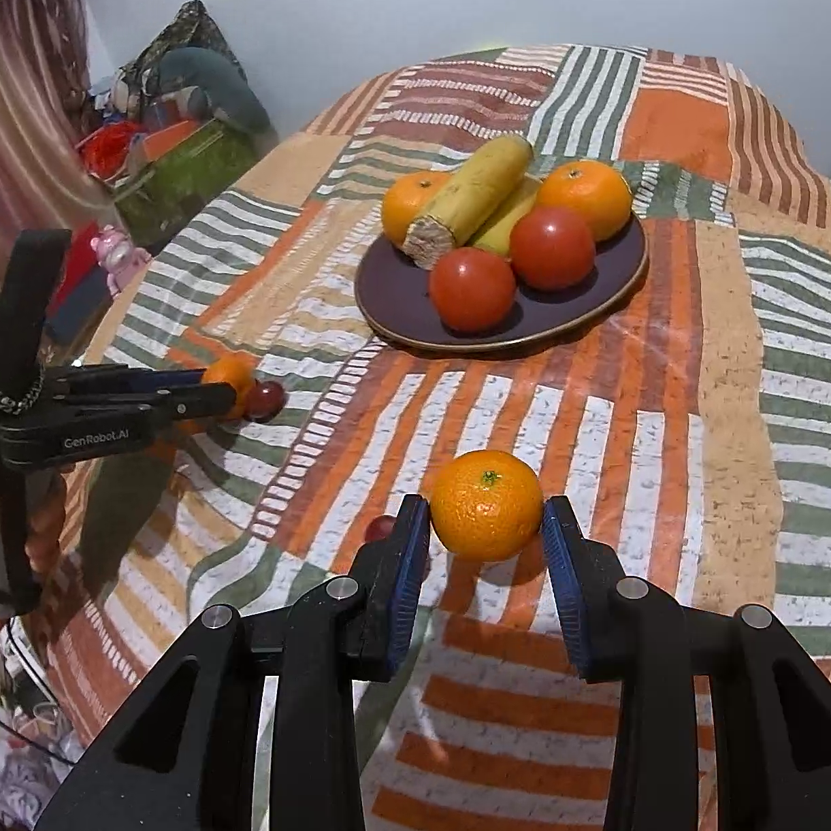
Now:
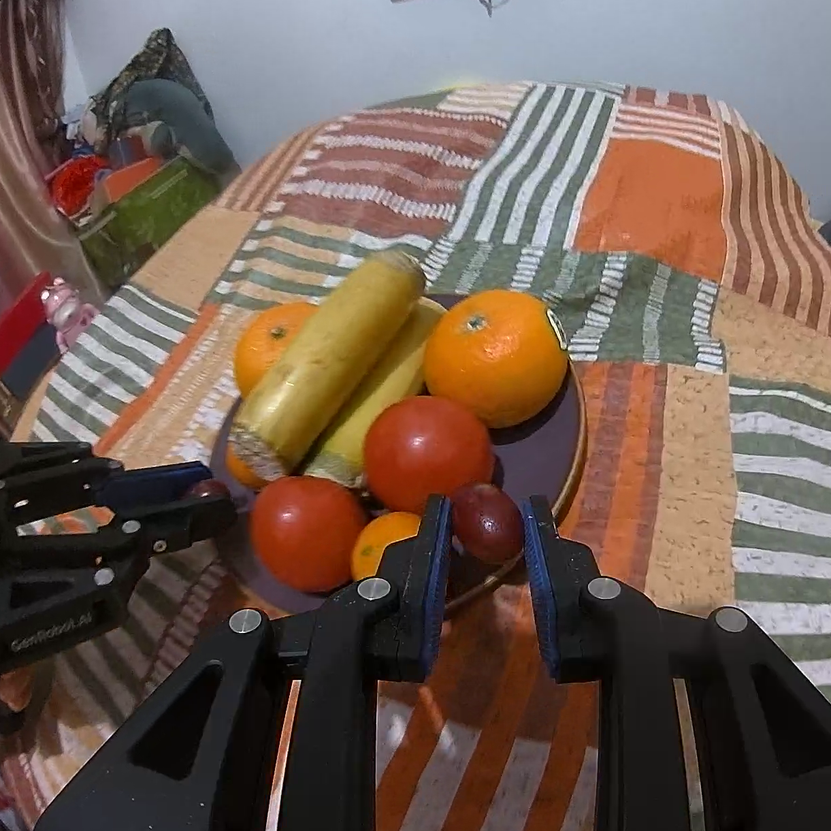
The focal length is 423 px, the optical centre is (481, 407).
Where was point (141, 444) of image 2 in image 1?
[265, 296]
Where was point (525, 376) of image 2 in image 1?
[609, 202]
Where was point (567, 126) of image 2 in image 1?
[604, 77]
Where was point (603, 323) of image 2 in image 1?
[645, 206]
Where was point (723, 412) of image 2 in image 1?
[735, 247]
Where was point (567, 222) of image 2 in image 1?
[612, 143]
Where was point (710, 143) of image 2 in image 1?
[719, 93]
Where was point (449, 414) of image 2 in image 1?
[569, 211]
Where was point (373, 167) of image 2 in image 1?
[452, 101]
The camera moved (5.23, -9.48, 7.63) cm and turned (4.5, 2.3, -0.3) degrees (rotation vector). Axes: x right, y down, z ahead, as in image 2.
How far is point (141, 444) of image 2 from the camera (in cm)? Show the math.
Same point in image 1: (265, 296)
Lens distortion: too large to triangulate
Estimated depth ≈ 22.9 cm
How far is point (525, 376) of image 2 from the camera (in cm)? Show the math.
Same point in image 1: (609, 202)
Lens distortion: too large to triangulate
Estimated depth ≈ 16.4 cm
